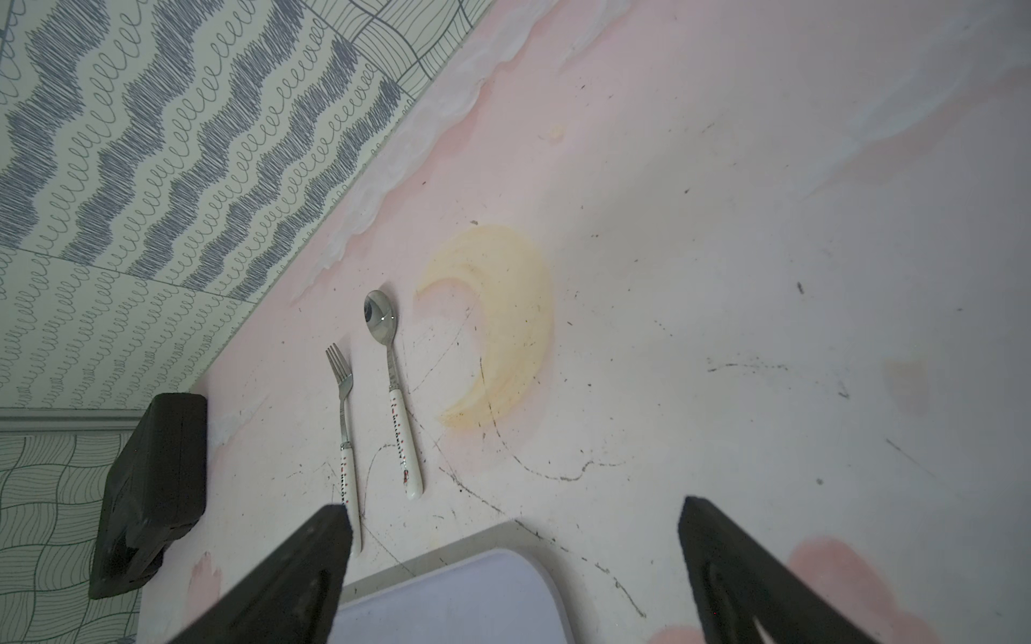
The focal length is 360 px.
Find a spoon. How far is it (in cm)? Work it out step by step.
Location: (381, 318)
Opposite edges: (374, 290), (421, 493)
Span in pixels = √((421 - 374)² + (493 - 290)²) = 208 px
Actual span ≈ 17.3 cm
Distance from the camera = focal length × actual span / span in pixels = 360 × 17.3 / 208 = 29.9 cm
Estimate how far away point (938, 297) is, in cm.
13.9
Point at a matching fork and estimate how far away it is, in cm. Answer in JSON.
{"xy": [341, 370], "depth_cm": 37.4}
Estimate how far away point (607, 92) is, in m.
0.253
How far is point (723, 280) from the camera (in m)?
0.184
